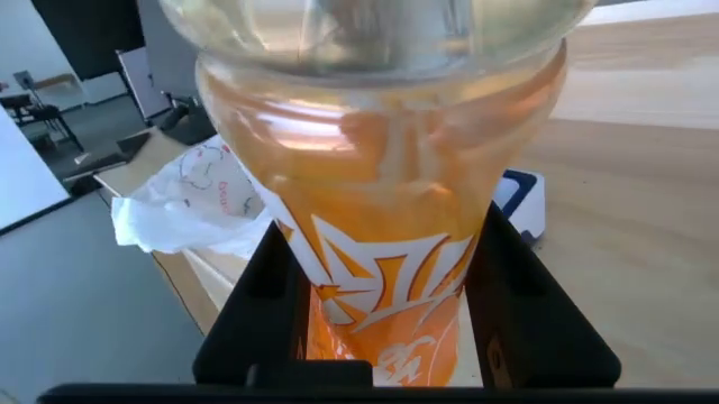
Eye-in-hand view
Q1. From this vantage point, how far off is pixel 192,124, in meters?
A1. 0.939

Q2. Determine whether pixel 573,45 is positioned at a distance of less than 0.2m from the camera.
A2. no

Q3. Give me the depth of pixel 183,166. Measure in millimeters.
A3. 491

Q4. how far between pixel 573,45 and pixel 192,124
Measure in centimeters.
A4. 84.9

